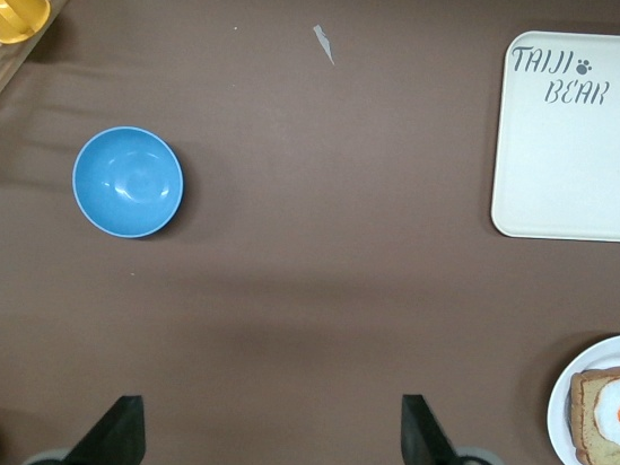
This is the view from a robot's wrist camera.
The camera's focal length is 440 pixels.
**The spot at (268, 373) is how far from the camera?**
0.605m

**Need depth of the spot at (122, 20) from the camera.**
0.558m

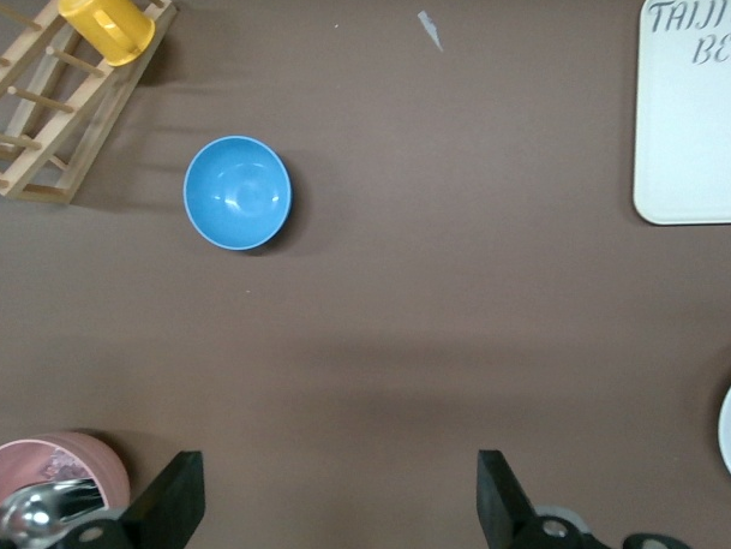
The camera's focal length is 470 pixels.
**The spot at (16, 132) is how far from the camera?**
0.632m

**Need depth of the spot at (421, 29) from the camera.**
0.561m

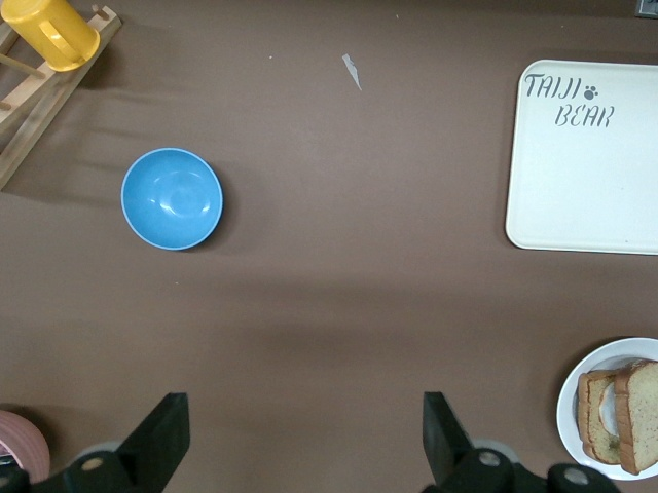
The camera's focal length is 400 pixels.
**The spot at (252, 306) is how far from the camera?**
0.594m

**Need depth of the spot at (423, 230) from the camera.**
0.581m

